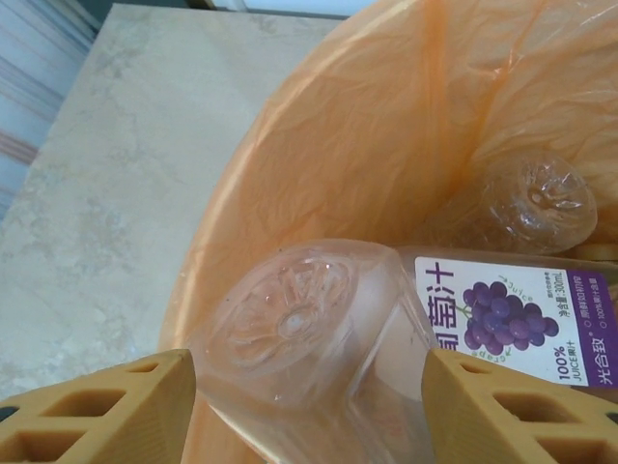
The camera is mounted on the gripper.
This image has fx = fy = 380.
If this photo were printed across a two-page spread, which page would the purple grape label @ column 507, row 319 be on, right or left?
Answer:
right
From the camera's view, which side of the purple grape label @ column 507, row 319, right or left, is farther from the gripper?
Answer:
right
